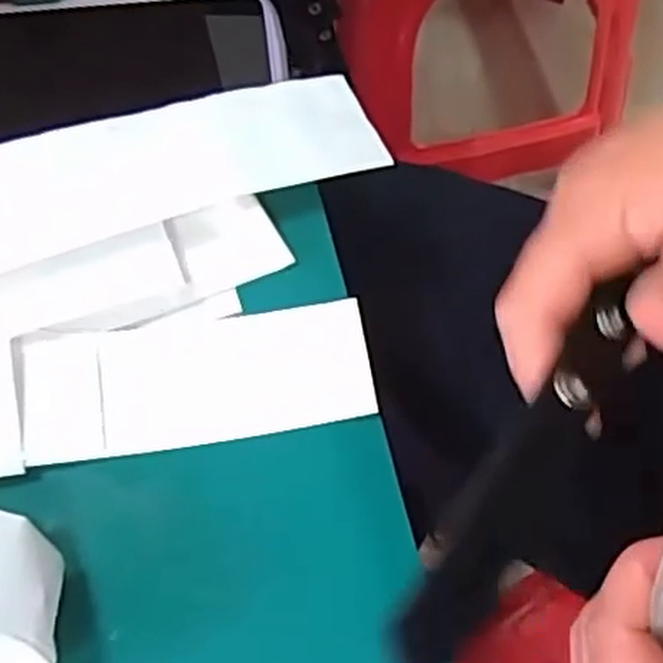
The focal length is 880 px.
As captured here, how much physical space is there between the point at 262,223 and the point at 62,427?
9.8cm

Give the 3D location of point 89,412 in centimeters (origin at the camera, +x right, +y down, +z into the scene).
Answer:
(-7.9, 2.8, 30.2)

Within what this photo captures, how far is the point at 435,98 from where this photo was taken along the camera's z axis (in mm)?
1373

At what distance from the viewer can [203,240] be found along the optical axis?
32.9 centimetres

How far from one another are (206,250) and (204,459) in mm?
78

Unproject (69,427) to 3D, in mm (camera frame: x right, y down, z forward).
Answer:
(-85, 33, 299)

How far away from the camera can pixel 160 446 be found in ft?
0.978

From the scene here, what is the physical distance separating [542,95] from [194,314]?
1.189 meters

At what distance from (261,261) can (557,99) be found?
1182 millimetres

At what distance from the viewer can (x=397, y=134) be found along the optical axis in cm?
103.9

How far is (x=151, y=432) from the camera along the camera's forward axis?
301 millimetres

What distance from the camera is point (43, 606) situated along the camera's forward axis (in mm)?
252

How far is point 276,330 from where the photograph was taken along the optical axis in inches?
12.38

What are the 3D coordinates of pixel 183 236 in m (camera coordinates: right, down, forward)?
(-0.052, -0.033, 0.328)

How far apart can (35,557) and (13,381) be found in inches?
2.52

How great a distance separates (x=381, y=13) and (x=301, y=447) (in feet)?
2.336

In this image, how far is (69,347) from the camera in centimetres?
31.0

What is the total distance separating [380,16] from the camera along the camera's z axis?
2.996ft
